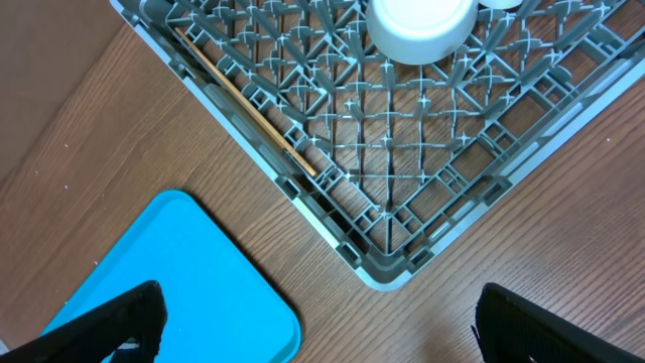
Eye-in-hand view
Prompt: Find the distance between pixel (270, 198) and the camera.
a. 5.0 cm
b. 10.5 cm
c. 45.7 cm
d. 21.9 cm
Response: c

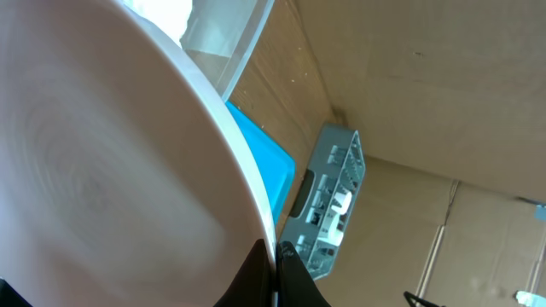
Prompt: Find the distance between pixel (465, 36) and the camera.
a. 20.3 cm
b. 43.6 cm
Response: b

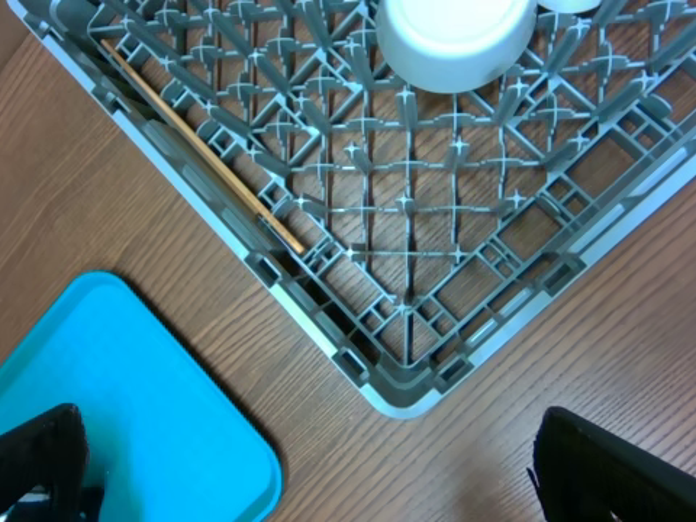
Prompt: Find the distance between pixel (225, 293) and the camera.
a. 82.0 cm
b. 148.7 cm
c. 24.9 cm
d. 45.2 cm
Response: d

